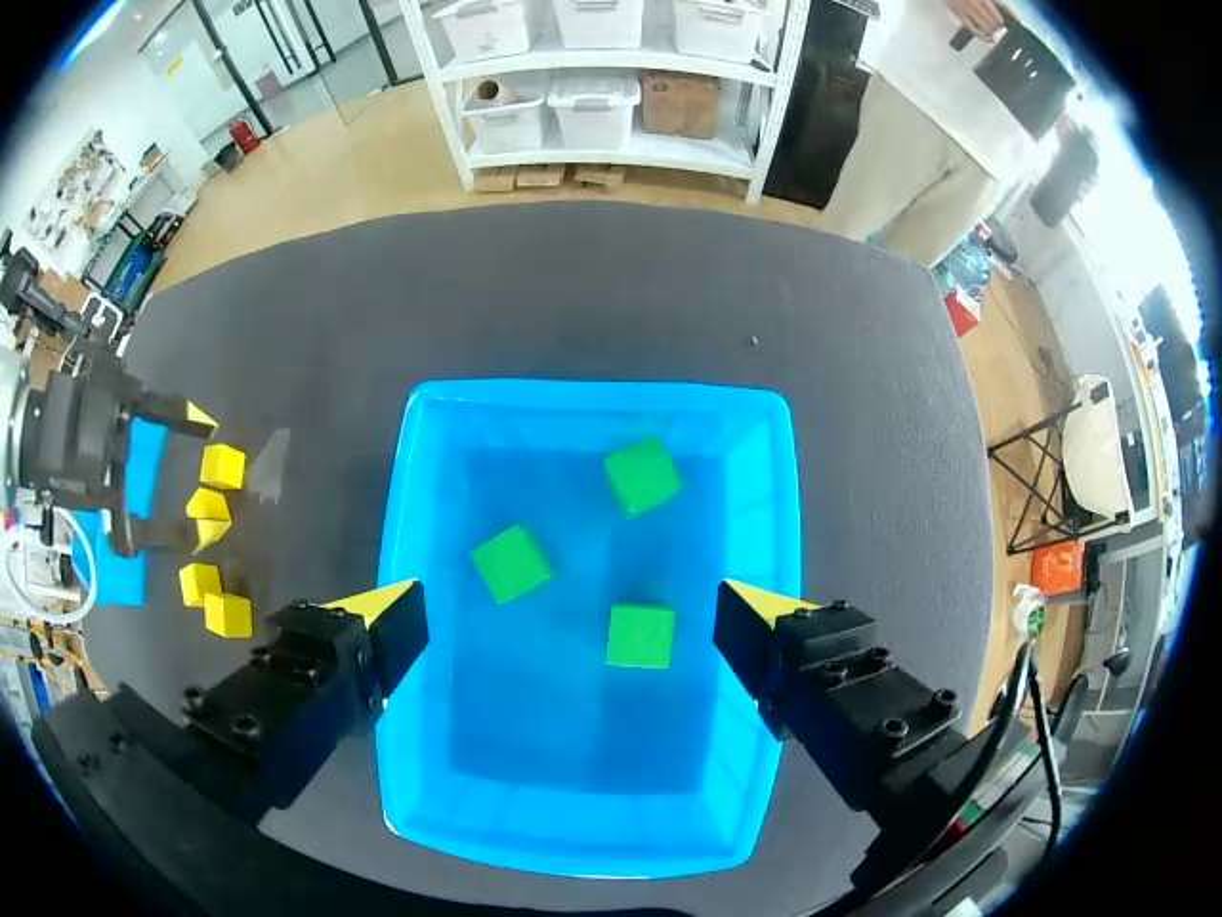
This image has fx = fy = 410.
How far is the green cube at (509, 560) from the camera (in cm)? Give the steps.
Actual size ≈ 3.1 cm
Opposite edges: (496, 537), (528, 592)
Apparent size = sqrt((528 - 496)^2 + (592 - 537)^2) = 64 px
Distance = focal length * actual size / apparent size = 410 * 3.1 / 64 = 19.9 cm
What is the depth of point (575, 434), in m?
0.200
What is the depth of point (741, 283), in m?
0.261
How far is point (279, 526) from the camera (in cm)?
23.0
